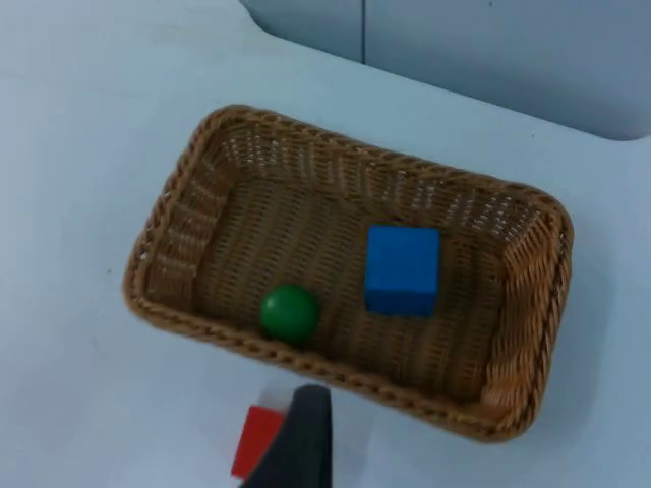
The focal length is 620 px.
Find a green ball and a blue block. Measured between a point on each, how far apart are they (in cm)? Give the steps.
Green ball: at (290, 309), depth: about 43.7 cm
Blue block: at (401, 282), depth: about 42.4 cm
Difference in the image plane: about 7.9 cm
Depth difference = 43.7 - 42.4 = 1.3 cm
Straight-line distance = sqrt(difference in the image plane^2 + depth difference^2) = sqrt(7.9^2 + 1.3^2) = 8.0 cm
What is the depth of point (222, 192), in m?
0.51
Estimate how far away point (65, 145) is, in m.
0.56
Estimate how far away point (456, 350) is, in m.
0.46
